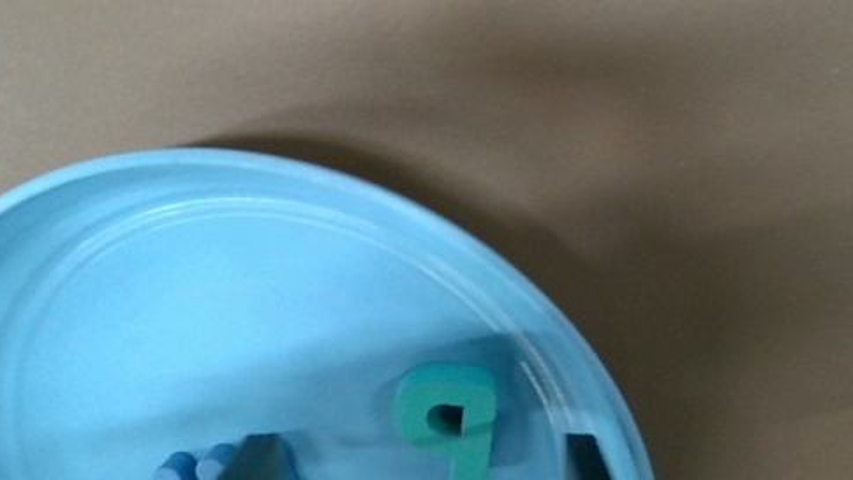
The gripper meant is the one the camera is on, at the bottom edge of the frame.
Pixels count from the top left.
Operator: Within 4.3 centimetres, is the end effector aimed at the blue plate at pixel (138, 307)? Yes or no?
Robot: no
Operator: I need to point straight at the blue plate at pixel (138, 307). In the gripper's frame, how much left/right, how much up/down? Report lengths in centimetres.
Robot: 7.3 left, 3.5 up
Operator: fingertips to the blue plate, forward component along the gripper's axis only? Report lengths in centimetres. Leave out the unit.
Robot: 1.2
